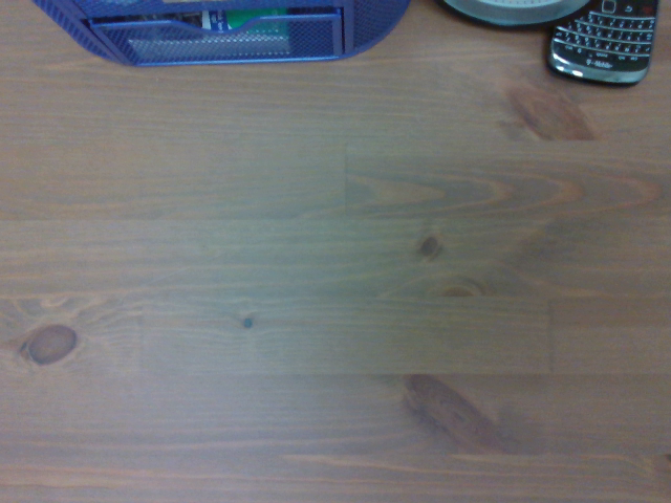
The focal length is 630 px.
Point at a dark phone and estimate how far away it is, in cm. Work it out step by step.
Pixel: (605, 43)
Edge pixels: (552, 33), (653, 44)
Apparent span = √((653 - 552)² + (44 - 33)²) = 102 px
Actual span ≈ 5.1 cm
Depth = focal length × actual span / apparent span = 630 × 5.1 / 102 = 31.5 cm
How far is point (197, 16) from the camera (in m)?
0.31
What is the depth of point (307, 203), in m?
0.34
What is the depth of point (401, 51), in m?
0.34
